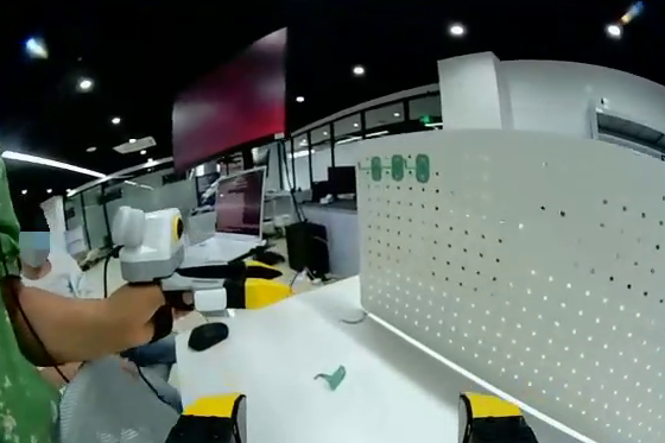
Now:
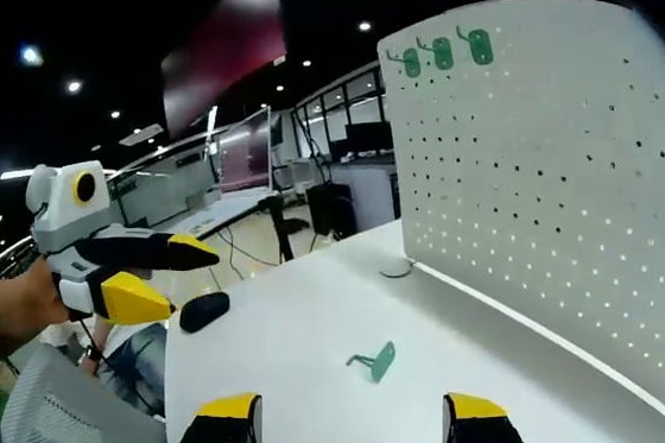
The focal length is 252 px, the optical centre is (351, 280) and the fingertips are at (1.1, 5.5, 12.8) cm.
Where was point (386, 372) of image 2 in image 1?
[339, 385]
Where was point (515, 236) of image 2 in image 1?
[448, 302]
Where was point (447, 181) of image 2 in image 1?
[392, 259]
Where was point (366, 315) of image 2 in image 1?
[328, 348]
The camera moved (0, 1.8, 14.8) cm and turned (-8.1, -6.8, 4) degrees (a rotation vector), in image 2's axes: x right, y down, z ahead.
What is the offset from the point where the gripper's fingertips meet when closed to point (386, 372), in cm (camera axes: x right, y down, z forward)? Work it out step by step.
In image 1: (339, 385)
Lens distortion: too large to triangulate
Estimated depth ≈ 24.0 cm
Right of the camera ≈ 3.5 cm
Down from the camera ≈ 9.2 cm
From the fingertips = (right, down, depth) - fingertips = (3.5, 9.2, 24.0) - (1.1, 5.5, 12.8) = (2.4, 3.7, 11.2) cm
Would the fingertips close on that exact spot? no
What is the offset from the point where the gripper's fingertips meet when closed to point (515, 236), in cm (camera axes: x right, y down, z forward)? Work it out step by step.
In image 1: (448, 302)
Lens distortion: too large to triangulate
Estimated depth ≈ 22.8 cm
Right of the camera ≈ 17.8 cm
Down from the camera ≈ -4.8 cm
From the fingertips = (right, down, depth) - fingertips = (17.8, -4.8, 22.8) - (1.1, 5.5, 12.8) = (16.7, -10.3, 10.0) cm
Would the fingertips close on that exact spot? no
